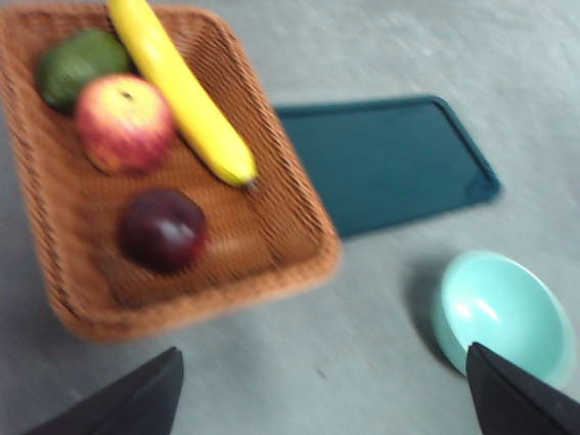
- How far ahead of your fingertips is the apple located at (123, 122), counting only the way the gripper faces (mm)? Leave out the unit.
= 237
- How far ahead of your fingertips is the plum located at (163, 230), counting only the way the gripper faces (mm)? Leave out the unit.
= 193
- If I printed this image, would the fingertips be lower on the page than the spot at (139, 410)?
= no
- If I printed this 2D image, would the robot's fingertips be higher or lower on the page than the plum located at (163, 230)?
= lower
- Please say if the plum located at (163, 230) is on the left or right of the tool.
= left
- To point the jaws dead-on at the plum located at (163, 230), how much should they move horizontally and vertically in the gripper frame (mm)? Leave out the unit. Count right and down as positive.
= (-111, 29)
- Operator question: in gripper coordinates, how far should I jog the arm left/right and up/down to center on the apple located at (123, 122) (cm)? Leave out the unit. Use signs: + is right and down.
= (-14.6, -3.7)
